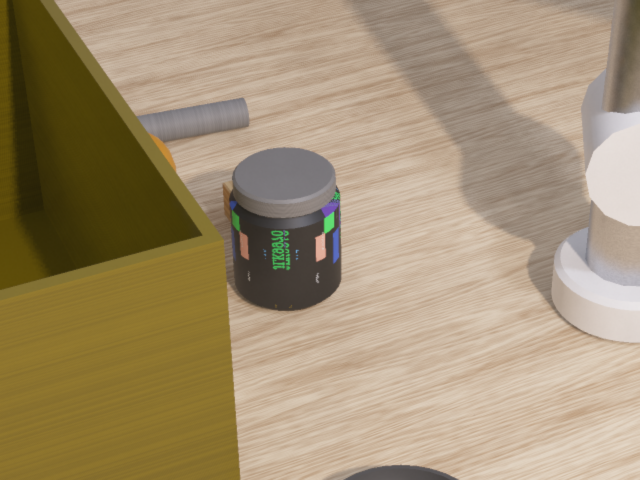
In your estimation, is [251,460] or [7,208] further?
[7,208]

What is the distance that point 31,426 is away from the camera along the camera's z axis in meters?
0.754

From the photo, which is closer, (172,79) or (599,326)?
(599,326)

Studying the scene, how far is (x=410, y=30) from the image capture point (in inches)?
55.02

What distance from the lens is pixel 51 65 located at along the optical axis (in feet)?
3.241

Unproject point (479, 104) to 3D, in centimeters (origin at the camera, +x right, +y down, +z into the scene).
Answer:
(13.6, -11.6, 128.3)

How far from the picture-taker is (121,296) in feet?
2.409

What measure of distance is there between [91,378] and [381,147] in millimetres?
524

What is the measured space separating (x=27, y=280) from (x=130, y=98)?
0.891 ft

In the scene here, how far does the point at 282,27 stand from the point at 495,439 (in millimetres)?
587

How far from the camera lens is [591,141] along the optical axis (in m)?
0.953

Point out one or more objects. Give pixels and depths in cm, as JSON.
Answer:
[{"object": "jar", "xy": [286, 228], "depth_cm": 100.5}]

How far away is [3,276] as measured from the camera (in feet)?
3.570

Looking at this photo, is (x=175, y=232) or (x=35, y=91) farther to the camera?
(x=35, y=91)

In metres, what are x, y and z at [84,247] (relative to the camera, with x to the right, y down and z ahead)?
(-0.164, 0.005, 1.045)

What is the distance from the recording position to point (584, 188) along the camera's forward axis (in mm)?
1173

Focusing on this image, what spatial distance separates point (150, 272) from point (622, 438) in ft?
1.175

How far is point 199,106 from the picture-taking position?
123.9 centimetres
